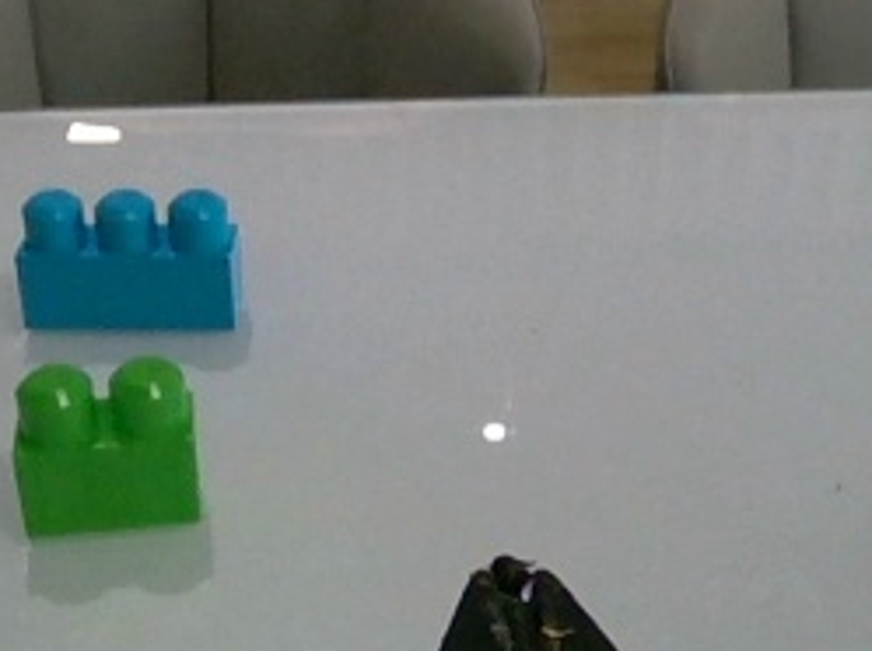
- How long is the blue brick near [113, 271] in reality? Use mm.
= 96
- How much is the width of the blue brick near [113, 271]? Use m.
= 0.062
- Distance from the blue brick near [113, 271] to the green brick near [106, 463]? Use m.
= 0.141
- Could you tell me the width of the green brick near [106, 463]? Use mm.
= 63
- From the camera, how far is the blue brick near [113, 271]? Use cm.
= 61.2
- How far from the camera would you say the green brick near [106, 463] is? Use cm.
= 48.9
